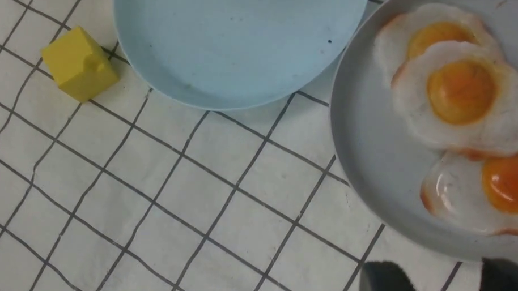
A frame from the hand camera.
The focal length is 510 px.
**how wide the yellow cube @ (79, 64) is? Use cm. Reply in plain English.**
The physical width of the yellow cube @ (79, 64) comes out to 4.2cm.

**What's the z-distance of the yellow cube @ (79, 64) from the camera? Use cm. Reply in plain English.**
In camera coordinates, the yellow cube @ (79, 64) has a depth of 36.8cm.

